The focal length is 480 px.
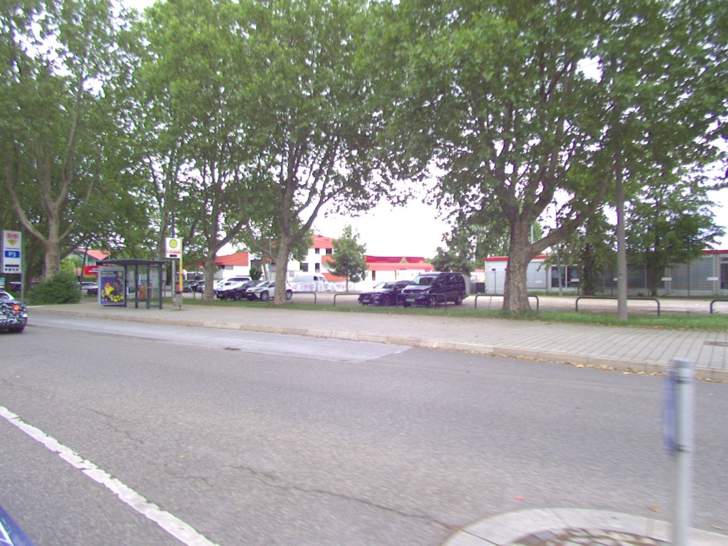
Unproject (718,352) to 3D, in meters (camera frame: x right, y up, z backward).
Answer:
(6.89, -1.50, -9.20)

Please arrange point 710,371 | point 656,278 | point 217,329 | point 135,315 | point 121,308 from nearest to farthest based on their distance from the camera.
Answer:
point 710,371 < point 217,329 < point 135,315 < point 121,308 < point 656,278

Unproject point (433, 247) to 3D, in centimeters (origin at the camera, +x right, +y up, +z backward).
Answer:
(647, 234, -4422)

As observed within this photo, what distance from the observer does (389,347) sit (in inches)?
442

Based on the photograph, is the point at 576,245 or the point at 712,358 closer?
the point at 712,358

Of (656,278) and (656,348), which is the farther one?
(656,278)

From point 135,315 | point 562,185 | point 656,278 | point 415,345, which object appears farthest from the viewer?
point 656,278

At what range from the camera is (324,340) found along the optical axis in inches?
499

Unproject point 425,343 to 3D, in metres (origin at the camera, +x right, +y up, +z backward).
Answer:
(1.51, -1.68, -11.65)

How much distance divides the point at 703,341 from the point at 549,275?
32.7 metres

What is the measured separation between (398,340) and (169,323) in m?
9.91

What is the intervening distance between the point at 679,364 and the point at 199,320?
14.6m

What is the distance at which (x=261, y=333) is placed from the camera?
14.2 m

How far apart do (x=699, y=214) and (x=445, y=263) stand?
19431 millimetres

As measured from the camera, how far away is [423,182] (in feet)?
82.8

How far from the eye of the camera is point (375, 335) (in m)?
12.8

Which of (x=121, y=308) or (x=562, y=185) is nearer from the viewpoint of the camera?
(x=562, y=185)

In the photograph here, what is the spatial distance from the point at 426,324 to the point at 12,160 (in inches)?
1304

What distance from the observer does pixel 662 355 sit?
897cm

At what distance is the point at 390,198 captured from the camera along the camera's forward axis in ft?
94.4

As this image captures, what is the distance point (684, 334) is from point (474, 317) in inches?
283

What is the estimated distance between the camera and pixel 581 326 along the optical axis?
47.0 ft

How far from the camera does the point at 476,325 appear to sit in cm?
1405
